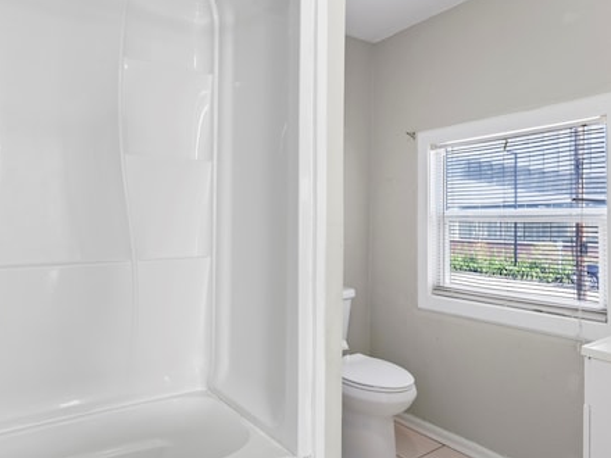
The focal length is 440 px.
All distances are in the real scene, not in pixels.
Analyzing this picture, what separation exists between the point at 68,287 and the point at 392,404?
4.88ft

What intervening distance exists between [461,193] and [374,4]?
1165mm

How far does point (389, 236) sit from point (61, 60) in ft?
6.65

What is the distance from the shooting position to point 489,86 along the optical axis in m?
2.34

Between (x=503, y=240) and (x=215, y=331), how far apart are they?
1.62 m

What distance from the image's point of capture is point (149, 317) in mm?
1556

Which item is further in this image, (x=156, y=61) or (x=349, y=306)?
(x=349, y=306)

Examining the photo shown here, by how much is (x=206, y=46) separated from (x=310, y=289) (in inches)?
41.6

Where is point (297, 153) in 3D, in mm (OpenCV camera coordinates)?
(-21, -201, 1188)

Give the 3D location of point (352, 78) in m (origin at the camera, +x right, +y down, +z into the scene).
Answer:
(0.30, -0.96, 2.87)

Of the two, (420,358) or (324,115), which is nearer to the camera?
(324,115)

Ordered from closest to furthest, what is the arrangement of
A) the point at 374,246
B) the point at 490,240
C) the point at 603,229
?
the point at 603,229 → the point at 490,240 → the point at 374,246

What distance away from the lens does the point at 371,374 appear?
7.26ft

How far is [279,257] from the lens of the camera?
1324mm

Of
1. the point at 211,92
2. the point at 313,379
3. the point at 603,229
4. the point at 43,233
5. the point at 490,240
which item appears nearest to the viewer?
the point at 313,379

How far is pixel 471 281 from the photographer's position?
2.53 m

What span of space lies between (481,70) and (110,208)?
1968 millimetres

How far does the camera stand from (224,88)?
5.45 feet

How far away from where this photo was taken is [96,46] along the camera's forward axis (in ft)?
4.84

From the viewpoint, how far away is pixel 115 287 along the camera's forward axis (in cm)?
150

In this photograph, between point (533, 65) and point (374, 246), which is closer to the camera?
point (533, 65)

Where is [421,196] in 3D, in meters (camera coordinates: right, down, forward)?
(0.69, -0.19, 2.65)

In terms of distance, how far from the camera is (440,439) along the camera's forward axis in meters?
2.49
